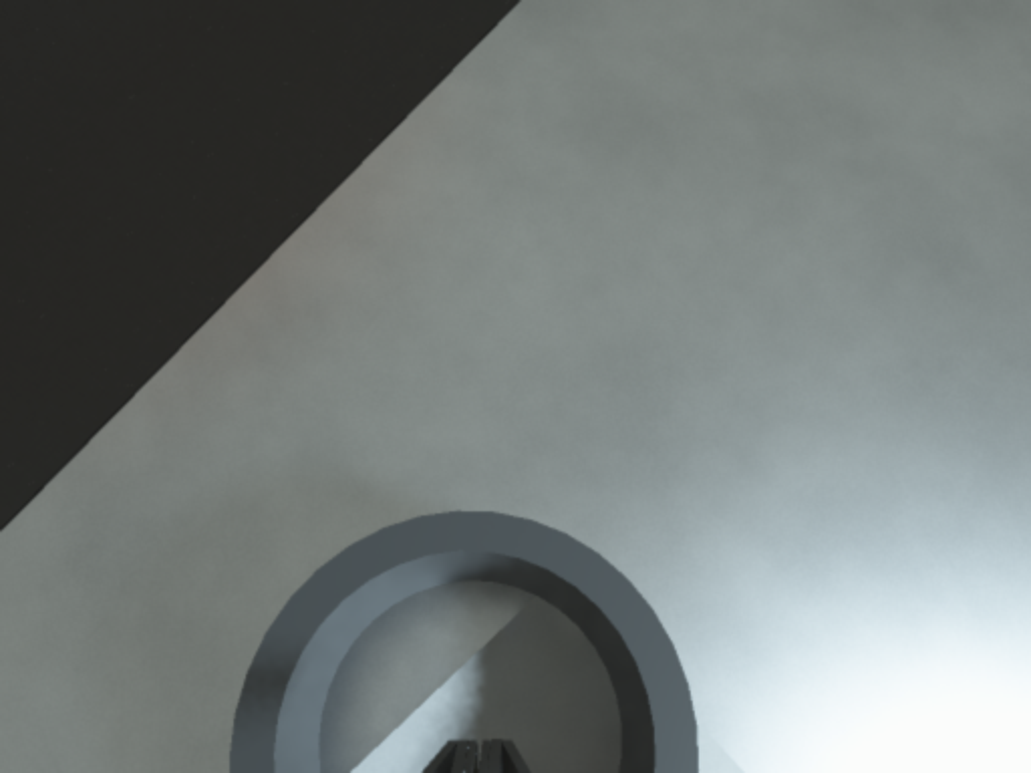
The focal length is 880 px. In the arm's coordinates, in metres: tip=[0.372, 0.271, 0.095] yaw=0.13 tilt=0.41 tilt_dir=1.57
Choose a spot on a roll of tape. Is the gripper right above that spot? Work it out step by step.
Roll of tape: at (448, 558)
Spot straight below the gripper: (483, 738)
Offset right in the image ≈ -0.007 m
Offset up in the image ≈ 0.038 m
Image right, in the arm's axes = (cos(yaw), sin(yaw)) = (cos(0.13), sin(0.13)) = (0.992, 0.130)
Image up, in the arm's axes = (-sin(yaw), cos(yaw)) = (-0.130, 0.992)
Move = offset right · image right + offset up · image up = -0.007 · (0.992, 0.130) + 0.038 · (-0.130, 0.992) = (-0.012, 0.037) m
Goal = tip + move = (0.372, 0.271) + (-0.012, 0.037) = (0.360, 0.308) m
Length of the move = √((-0.012)² + 0.037²) = 0.039 m
Lined up (within 0.02 m)? 0.039 ≥ 0.02, so no
